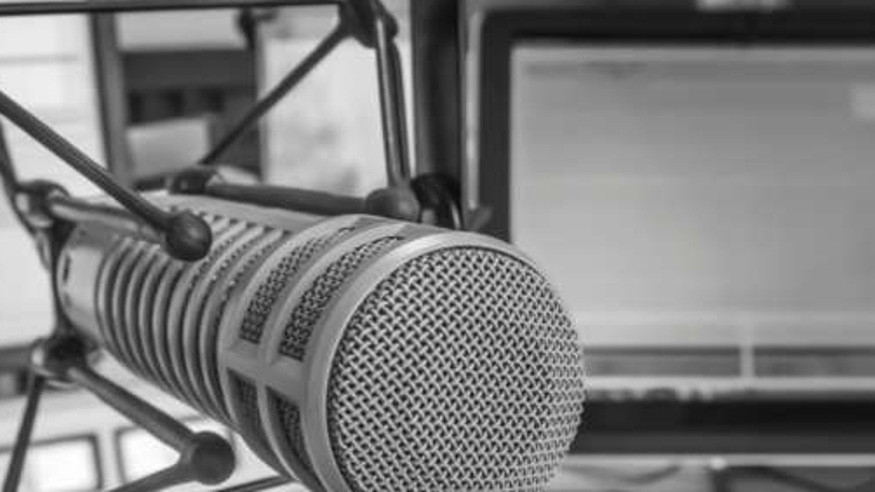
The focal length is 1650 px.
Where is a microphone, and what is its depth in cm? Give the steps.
Location: (348, 353)
Edge pixels: (56, 259), (573, 432)
Apparent span = √((573 - 56)² + (432 - 259)²) = 545 px
Real span ≈ 14.9 cm
Distance from the camera = focal length × real span / apparent span = 1650 × 14.9 / 545 = 45.1 cm
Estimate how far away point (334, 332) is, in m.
0.44
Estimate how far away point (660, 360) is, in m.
0.93
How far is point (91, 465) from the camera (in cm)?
84.0
